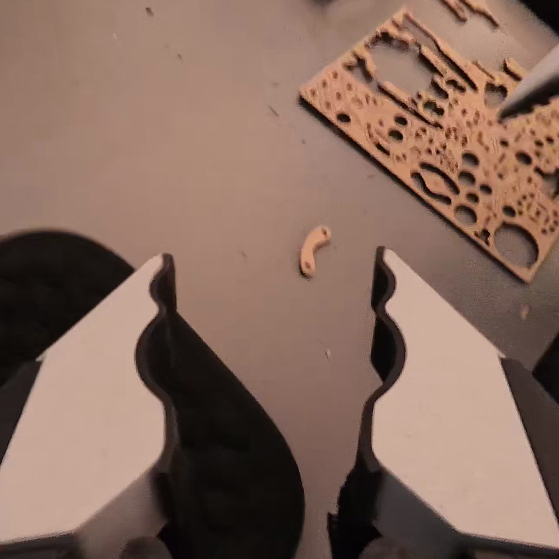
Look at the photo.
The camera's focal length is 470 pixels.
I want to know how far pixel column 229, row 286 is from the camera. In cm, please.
23.5 cm
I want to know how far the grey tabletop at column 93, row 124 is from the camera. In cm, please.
25.5 cm
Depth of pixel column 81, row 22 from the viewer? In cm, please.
28.2 cm
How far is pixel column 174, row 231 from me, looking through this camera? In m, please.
0.241 m
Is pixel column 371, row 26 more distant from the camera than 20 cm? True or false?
True
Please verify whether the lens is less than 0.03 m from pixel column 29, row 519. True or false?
False
